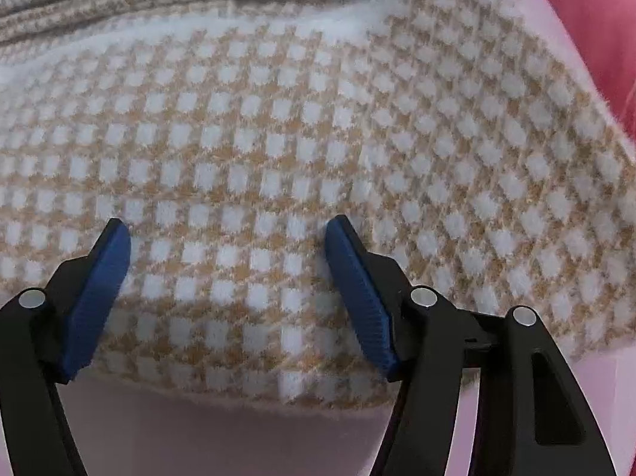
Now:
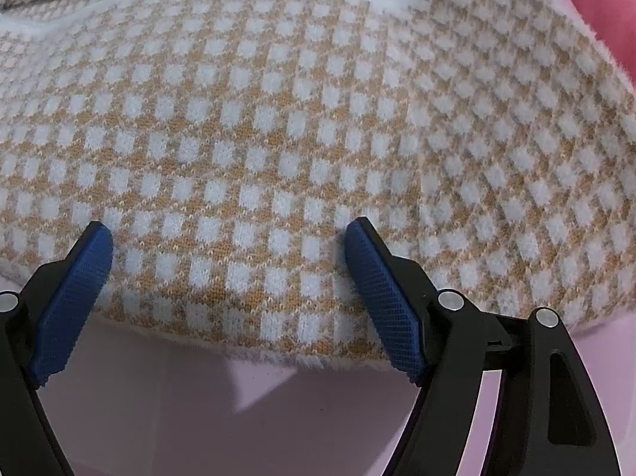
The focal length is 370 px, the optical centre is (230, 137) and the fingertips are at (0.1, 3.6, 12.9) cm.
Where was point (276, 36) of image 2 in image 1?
[218, 84]
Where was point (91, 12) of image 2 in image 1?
[46, 62]
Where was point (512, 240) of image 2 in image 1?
[469, 294]
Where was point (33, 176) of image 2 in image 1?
out of view
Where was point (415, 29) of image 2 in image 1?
[374, 57]
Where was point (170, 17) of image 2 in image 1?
[116, 67]
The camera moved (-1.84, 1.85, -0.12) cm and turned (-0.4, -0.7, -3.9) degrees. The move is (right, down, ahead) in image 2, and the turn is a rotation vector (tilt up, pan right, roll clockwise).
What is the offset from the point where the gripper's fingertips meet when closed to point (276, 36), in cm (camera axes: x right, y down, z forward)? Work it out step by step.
In image 1: (218, 84)
Lens distortion: small
Corrected for the turn = (218, 84) rotated by (0.4, 0.7, 3.9) degrees = (226, 81)
Shift in x = 226 - 276 = -50 px
Pixels from centre = 226 - 230 = -4 px
Depth = (focal length · move right - pixels from centre · move ahead) / shift = (370 · (-1.84) - (-4) · (-0.12)) / (-50) = (-680.8 - 0.48) / (-50) = -681.28 / (-50) = 13.6 cm
Right of the camera = (x - centre x) · depth / focal length = (276 - 230) · 13.6 / 370 = 1.7 cm
Down from the camera = (y - centre y) · depth / focal length = (36 - 137) · 13.6 / 370 = -3.7 cm
From the fingertips = (right, down, depth) - fingertips = (1.7, -3.7, 13.6) - (0.1, 3.6, 12.9) = (1.6, -7.3, 0.7) cm
Between the fingers? no
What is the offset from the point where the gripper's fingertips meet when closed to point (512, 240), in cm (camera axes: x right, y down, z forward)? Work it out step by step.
In image 1: (469, 294)
Lens distortion: too large to triangulate
Estimated depth ≈ 8.8 cm
Right of the camera ≈ 8.8 cm
Down from the camera ≈ 3.3 cm
From the fingertips = (right, down, depth) - fingertips = (8.8, 3.3, 8.8) - (0.1, 3.6, 12.9) = (8.7, -0.3, -4.1) cm
Between the fingers? no
